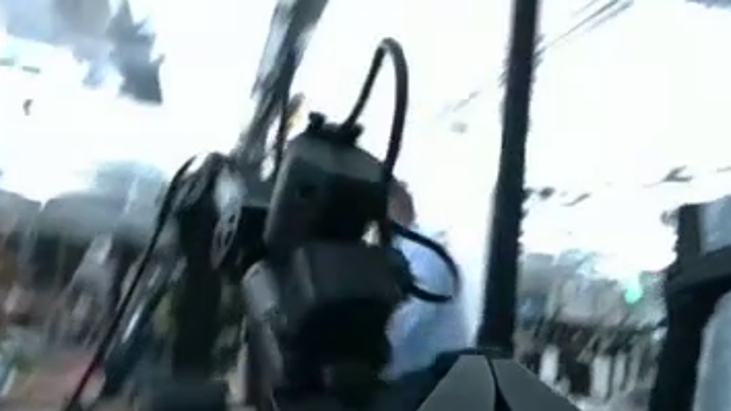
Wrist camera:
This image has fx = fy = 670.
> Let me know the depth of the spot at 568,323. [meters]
3.91
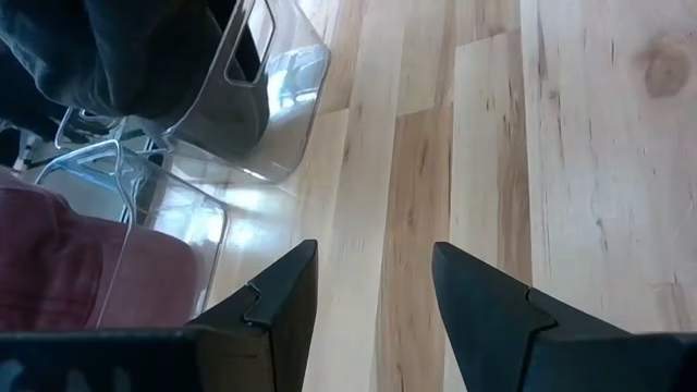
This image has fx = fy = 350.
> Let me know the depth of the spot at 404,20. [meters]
0.30
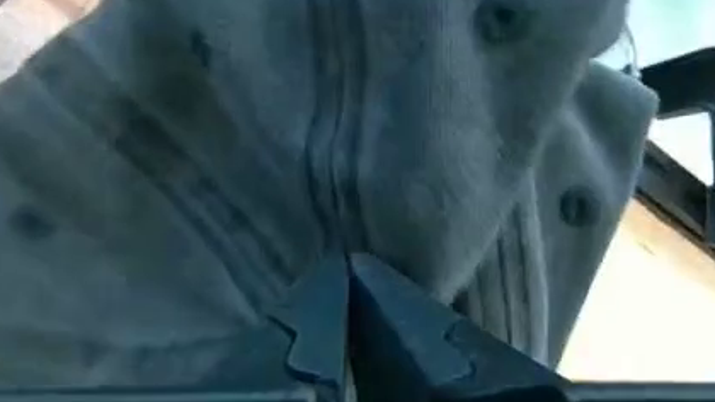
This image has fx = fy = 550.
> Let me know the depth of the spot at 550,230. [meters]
0.12
